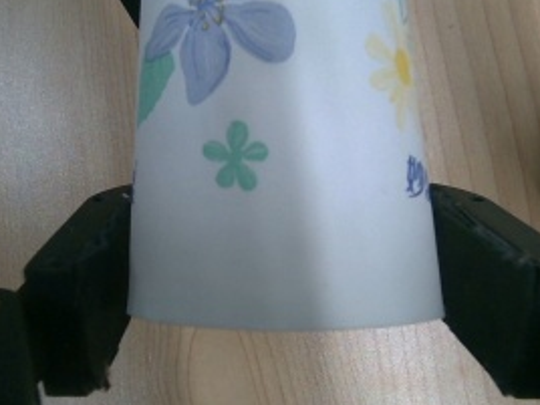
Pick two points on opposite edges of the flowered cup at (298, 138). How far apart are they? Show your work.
Physical span ≈ 5.0 cm
Endpoints: (138, 138), (420, 138)
Span in the image = 420 − 138 = 282 px
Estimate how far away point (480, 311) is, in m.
0.076
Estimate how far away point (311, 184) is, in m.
0.067
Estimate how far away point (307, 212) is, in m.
0.067
